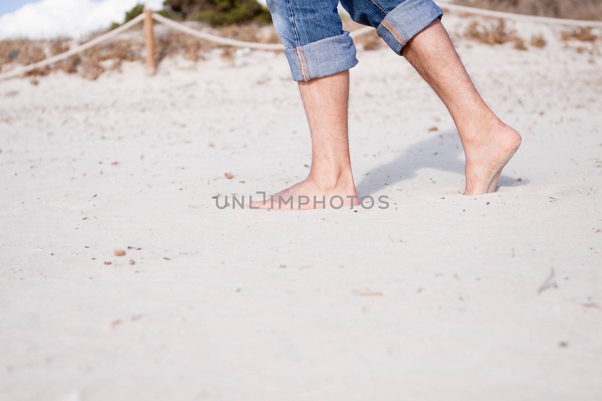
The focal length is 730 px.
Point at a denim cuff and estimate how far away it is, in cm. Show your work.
Position in the image: (322, 57)
Endpoints: (291, 66), (354, 48)
Span in the image = √((354 − 291)² + (66 − 48)²) = 66 px
Real span ≈ 15.5 cm
Distance from the camera = focal length × real span ÷ span in the image = 730 × 15.5 ÷ 66 = 171.4 cm
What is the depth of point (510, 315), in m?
1.240
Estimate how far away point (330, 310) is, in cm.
127.3
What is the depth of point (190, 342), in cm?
121.5
